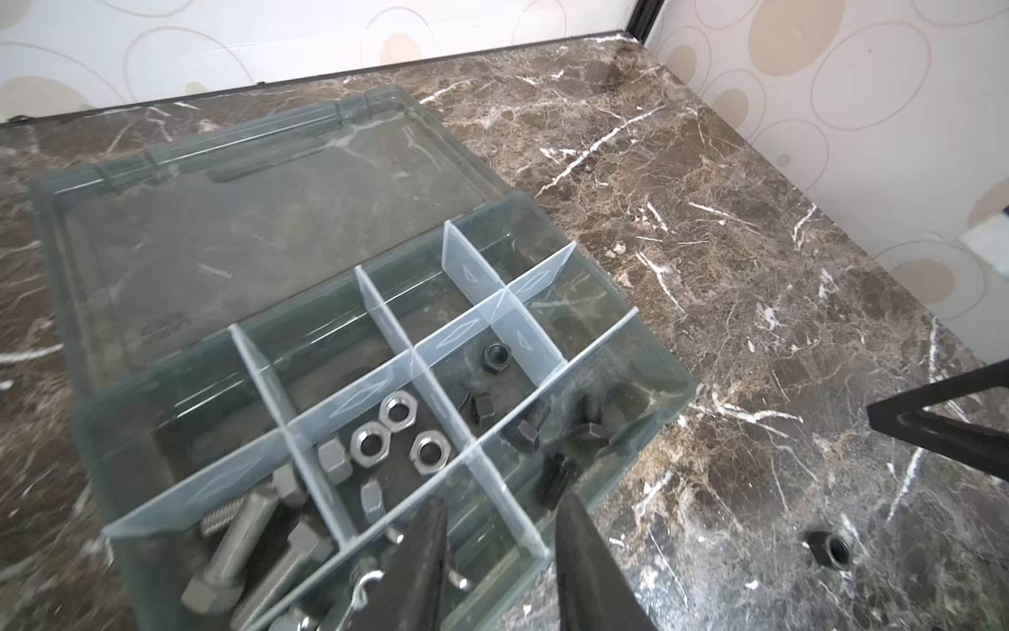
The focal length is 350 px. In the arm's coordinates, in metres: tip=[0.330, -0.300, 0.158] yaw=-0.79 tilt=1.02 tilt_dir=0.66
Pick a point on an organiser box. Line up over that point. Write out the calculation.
Organiser box: pixel (104, 454)
Spot straight below the gripper: (454, 528)
Error right in the picture ≈ -0.174 m
Error up in the picture ≈ 0.029 m
Picture right, in the arm's axes = (cos(yaw), sin(yaw)) = (cos(-0.79), sin(-0.79)) = (0.704, -0.710)
Picture up, in the arm's axes = (-sin(yaw), cos(yaw)) = (0.710, 0.704)
Move = error right × picture right + error up × picture up = -0.174 × (0.704, -0.710) + 0.029 × (0.710, 0.704) = (-0.102, 0.144) m
Goal = tip + move = (0.330, -0.300) + (-0.102, 0.144) = (0.228, -0.156) m
Distance to move = √((-0.102)² + 0.144²) = 0.176 m
Lined up before moving (within 0.02 m)? 0.176 ≥ 0.02, so no
